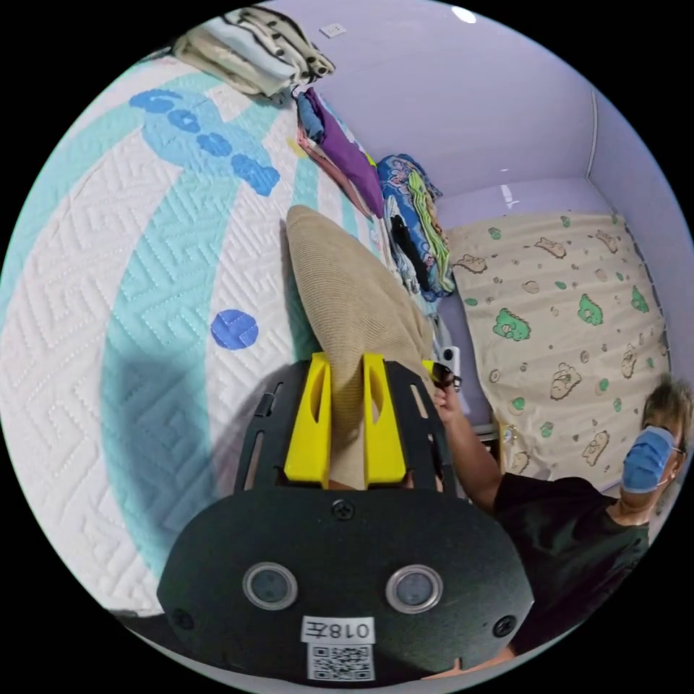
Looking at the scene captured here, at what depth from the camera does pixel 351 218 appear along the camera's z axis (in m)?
0.456

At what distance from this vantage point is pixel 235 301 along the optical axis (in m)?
0.147

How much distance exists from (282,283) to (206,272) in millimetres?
86

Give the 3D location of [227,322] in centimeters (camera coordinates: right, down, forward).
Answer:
(-9.3, -2.3, 13.7)

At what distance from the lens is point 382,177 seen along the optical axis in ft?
3.593

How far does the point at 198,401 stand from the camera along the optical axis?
10.6cm

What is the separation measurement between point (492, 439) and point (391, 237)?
1.112 metres

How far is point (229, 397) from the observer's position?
12.7 centimetres

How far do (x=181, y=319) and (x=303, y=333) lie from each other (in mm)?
125

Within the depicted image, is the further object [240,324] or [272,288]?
[272,288]

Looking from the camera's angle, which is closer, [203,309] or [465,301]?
[203,309]

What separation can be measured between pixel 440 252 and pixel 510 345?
0.795 m

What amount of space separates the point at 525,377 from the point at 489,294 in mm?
638

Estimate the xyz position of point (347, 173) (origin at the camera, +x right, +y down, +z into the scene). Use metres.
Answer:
(-0.004, -0.442, 0.386)

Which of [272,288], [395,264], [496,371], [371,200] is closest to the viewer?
[272,288]

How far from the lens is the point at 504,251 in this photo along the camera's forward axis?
1.179m

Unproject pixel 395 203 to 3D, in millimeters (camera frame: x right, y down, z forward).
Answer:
(197, -627, 709)

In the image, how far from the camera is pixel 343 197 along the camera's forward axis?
1.465 feet

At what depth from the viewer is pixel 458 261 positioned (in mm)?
1372

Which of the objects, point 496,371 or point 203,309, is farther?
point 496,371

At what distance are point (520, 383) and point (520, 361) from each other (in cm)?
15.0

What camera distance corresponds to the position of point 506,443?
3.263 feet

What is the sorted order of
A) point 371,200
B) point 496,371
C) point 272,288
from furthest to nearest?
point 496,371, point 371,200, point 272,288
